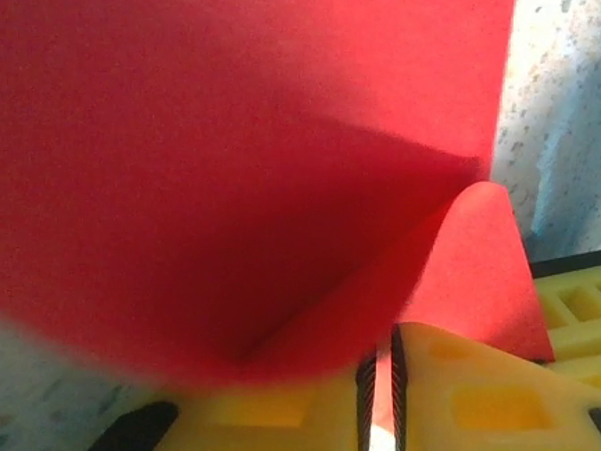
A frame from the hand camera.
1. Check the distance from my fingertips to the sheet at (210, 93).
around 5.7 cm
